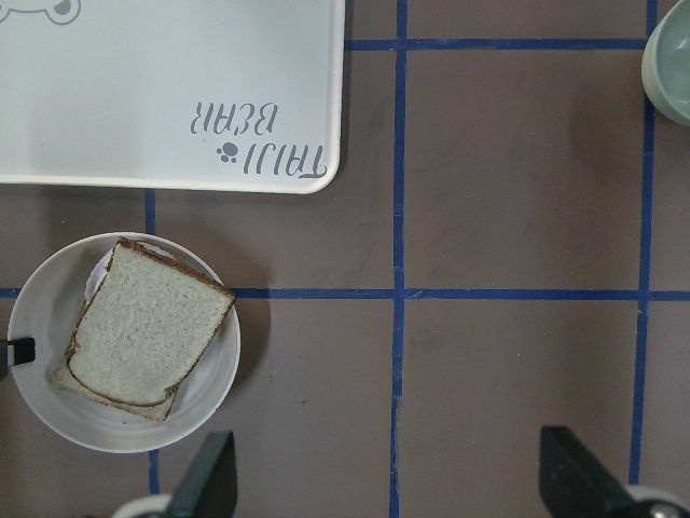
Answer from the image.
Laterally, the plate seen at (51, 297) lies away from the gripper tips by 0.29 meters left.
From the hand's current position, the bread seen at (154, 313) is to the left.
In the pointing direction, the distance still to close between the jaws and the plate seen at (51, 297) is 0.31 meters.
